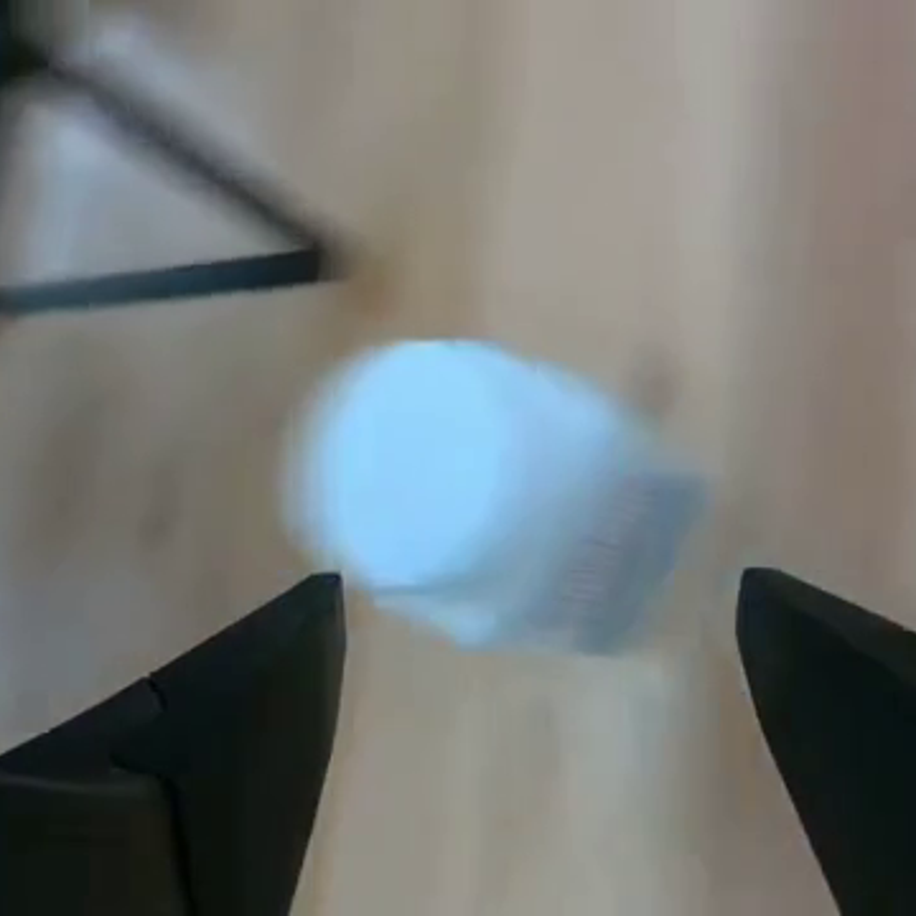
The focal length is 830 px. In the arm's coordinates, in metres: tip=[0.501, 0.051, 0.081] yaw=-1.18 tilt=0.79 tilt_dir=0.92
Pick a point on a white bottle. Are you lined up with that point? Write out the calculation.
White bottle: pixel (492, 499)
Going straight down, the gripper lands at: (684, 657)
Error right in the picture ≈ -0.004 m
Error up in the picture ≈ 0.015 m
Picture right, in the arm's axes = (cos(yaw), sin(yaw)) = (cos(-1.18), sin(-1.18)) = (0.381, -0.925)
Picture up, in the arm's axes = (-sin(yaw), cos(yaw)) = (0.925, 0.381)
Move = error right · picture right + error up · picture up = -0.004 · (0.381, -0.925) + 0.015 · (0.925, 0.381) = (0.012, 0.009) m
Target = tip + move = (0.501, 0.051) + (0.012, 0.009) = (0.513, 0.060) m
Distance to move = √(0.012² + 0.009²) = 0.015 m
Lined up (within 0.02 m)? 0.015 < 0.02, so yes
